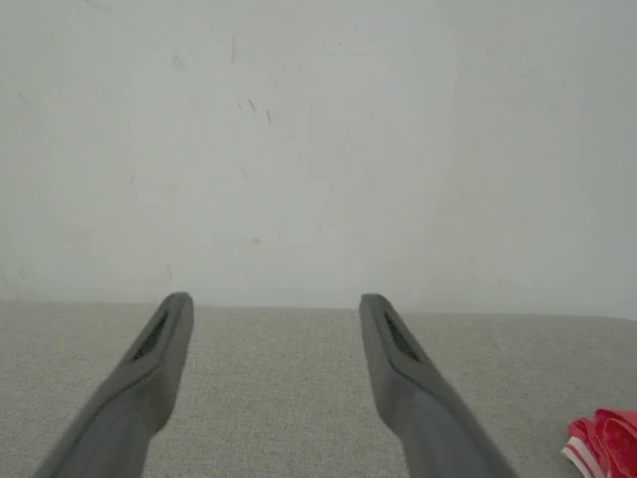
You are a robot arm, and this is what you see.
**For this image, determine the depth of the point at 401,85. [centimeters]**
It's about 46.6 cm away.

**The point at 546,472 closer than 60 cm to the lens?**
yes

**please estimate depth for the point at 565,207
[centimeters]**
51.3 cm from the camera.

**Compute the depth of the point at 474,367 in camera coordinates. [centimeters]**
The camera is 33.3 cm from the point at 474,367.

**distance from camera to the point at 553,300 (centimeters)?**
Close to 56.4 cm.

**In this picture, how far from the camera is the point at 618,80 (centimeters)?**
That's 45.7 cm.

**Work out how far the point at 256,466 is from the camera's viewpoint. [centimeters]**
24.2 cm, roughly.

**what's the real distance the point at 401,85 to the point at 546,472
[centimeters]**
Somewhere around 37.5 cm.

